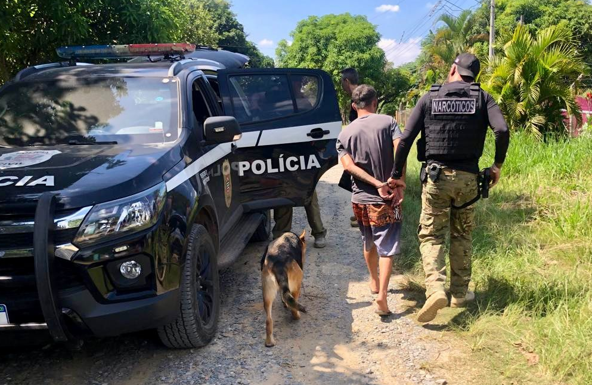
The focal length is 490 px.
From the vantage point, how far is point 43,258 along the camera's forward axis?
2470 millimetres

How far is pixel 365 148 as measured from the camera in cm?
385

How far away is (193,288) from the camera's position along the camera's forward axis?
316cm

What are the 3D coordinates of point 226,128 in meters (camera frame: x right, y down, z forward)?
(-0.52, -0.48, 3.67)

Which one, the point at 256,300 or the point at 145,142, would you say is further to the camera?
the point at 256,300

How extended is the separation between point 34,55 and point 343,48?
33.8 metres

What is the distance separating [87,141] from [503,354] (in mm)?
3193

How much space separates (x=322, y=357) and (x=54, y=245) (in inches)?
73.0

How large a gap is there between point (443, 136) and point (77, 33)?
18.4 feet

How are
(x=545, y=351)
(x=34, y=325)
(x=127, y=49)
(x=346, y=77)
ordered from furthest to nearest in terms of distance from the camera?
(x=346, y=77) → (x=127, y=49) → (x=545, y=351) → (x=34, y=325)

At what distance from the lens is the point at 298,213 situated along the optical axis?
7.49 meters

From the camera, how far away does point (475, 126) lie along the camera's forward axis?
3.52 m

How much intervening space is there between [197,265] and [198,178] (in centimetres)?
62

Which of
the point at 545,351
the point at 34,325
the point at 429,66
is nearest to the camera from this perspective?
the point at 34,325

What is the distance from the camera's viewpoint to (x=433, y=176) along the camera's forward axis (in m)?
3.61

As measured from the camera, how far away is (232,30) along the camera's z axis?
45.8m

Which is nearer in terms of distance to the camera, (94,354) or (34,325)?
(34,325)

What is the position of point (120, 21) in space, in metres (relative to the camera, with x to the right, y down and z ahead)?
(-2.82, -2.74, 7.87)

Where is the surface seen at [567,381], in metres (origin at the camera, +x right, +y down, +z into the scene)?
(1.60, 1.11, 2.87)

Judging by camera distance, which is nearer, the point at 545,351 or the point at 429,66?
the point at 545,351

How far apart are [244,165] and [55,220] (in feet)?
7.48

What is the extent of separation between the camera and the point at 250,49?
158 ft

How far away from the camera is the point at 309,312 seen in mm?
4059
